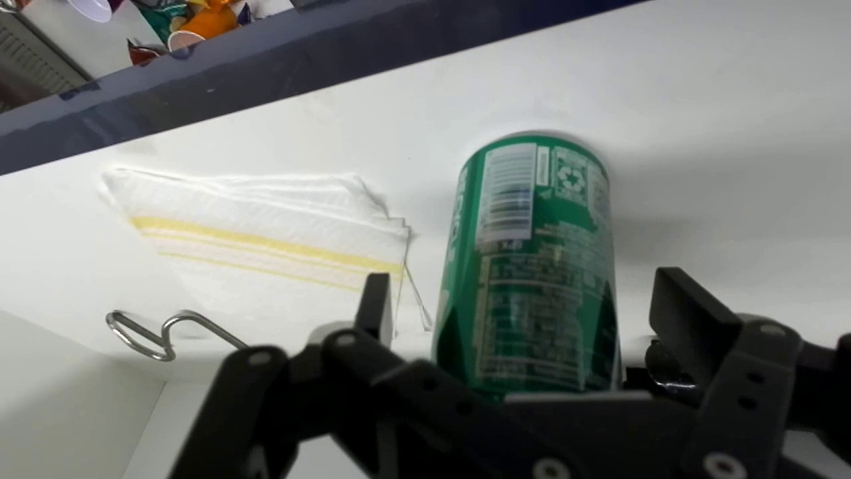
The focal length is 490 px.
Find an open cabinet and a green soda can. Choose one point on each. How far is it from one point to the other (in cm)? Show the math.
Open cabinet: at (718, 134), depth ≈ 15.4 cm
Green soda can: at (532, 253), depth ≈ 14.3 cm
Difference in the image plane ≈ 7.2 cm
Depth difference = 15.4 - 14.3 = 1.1 cm
Distance = √(difference in the image plane² + depth difference²) = √(7.2² + 1.1²) = 7.3 cm
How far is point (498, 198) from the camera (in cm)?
15.6
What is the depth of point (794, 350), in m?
0.110
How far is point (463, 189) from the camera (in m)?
0.174
